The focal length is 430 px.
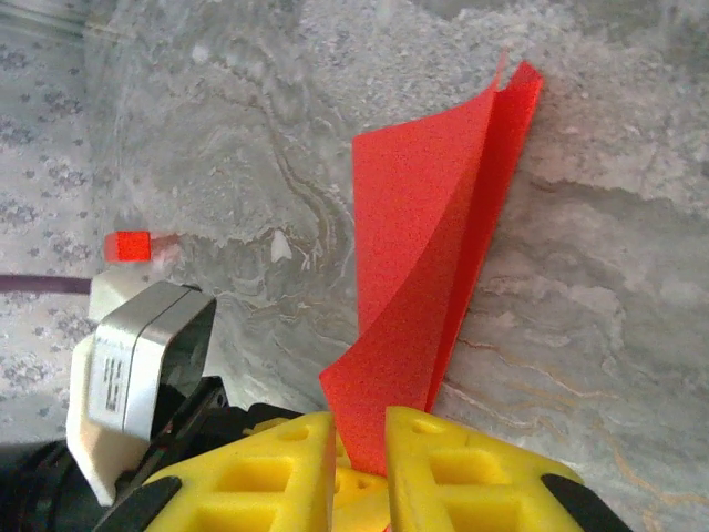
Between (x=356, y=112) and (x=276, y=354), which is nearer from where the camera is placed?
(x=356, y=112)

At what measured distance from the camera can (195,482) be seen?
2.50 inches

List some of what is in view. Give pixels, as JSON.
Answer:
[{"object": "red sheet", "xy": [432, 244]}]

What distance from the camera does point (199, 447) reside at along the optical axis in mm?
176

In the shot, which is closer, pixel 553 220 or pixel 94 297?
pixel 553 220

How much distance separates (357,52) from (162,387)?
0.501 feet

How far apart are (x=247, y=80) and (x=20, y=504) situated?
23.6cm

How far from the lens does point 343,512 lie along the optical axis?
0.503 feet

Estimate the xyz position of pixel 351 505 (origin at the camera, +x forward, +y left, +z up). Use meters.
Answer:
(0.156, 0.002, -0.087)

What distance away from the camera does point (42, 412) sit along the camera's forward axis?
2.026 ft

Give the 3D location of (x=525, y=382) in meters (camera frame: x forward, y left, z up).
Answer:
(0.133, -0.053, -0.036)

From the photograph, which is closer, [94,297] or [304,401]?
[94,297]

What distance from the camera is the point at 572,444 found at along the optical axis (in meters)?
0.123

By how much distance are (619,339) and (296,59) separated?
19.3 centimetres

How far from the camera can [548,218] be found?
126mm

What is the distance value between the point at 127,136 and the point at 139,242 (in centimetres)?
14.2

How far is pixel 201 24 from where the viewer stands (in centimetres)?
31.2

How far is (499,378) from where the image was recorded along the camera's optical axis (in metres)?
0.141
